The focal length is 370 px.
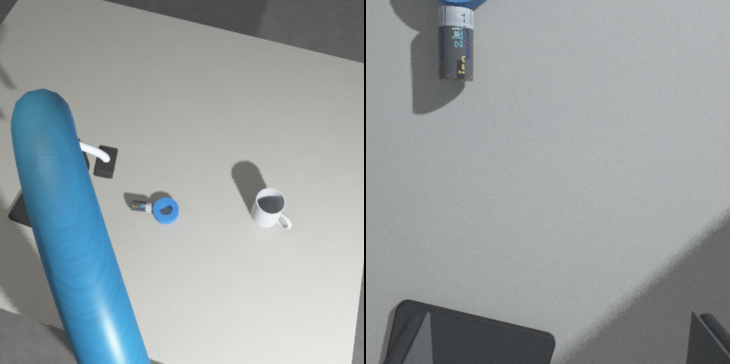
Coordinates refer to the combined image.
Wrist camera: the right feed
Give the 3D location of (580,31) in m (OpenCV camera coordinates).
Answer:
(0.025, -0.118, 0.288)

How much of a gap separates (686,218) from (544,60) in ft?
0.595

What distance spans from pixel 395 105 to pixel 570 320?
0.800 feet

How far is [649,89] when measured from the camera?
0.299 m

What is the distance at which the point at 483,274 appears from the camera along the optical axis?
0.327 meters

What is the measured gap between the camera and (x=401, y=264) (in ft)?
1.054

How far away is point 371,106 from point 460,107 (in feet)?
0.236

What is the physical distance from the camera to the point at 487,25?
0.929 feet

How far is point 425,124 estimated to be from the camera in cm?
29.7

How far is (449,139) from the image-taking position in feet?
0.985

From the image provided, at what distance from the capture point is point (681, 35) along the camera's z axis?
29.2cm

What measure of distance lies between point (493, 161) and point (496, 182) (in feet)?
0.059

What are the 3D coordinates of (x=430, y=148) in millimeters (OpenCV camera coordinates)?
(-98, -28, 301)

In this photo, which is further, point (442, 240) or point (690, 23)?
point (442, 240)

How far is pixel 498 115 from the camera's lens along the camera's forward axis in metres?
0.298
